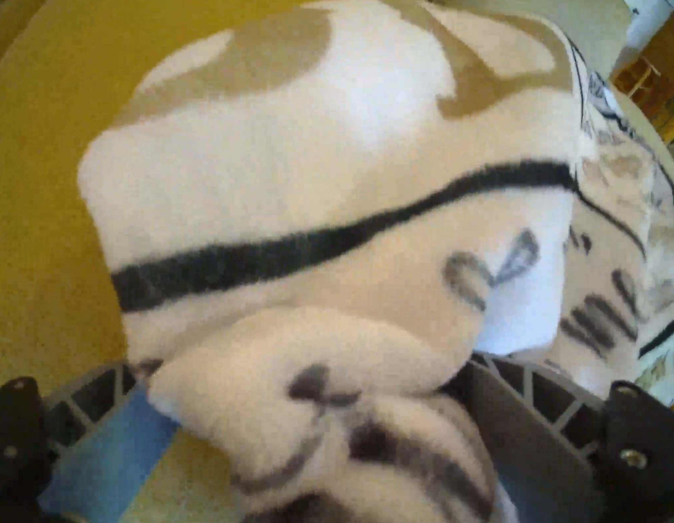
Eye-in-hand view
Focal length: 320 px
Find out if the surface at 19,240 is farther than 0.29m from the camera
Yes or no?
No.
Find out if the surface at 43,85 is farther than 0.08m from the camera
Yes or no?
Yes.
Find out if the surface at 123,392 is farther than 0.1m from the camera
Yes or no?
No.
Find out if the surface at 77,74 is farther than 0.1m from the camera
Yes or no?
Yes.
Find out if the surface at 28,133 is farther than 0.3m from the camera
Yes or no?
No.
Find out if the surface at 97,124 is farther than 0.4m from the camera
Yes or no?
No.
